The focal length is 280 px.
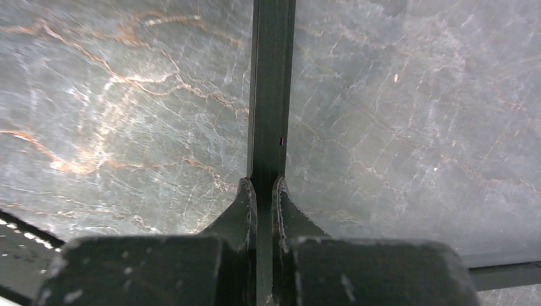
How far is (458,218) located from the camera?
8.99 inches

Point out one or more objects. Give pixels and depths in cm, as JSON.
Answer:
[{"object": "thin black strip", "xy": [270, 95], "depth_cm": 14.1}]

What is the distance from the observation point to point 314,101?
0.192 m

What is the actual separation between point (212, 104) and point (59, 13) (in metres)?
0.100

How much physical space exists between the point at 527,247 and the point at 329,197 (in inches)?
7.75

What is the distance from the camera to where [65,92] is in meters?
0.166

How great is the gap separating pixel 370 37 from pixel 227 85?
0.104 meters

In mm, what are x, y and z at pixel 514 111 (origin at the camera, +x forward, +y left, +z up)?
(219, -196, 34)

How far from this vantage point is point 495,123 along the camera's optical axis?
0.218 meters

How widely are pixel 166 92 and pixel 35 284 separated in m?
0.156

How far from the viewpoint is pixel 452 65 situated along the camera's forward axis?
203mm

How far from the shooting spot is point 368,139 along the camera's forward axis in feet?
0.666

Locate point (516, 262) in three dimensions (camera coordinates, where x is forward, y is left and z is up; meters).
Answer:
(0.247, -0.223, -0.098)

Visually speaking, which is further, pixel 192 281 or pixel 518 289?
pixel 518 289

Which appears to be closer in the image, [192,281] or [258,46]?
[192,281]

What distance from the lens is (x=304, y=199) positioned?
20.3 cm

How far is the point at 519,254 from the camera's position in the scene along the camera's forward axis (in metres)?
0.246

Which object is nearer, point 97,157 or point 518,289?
point 97,157
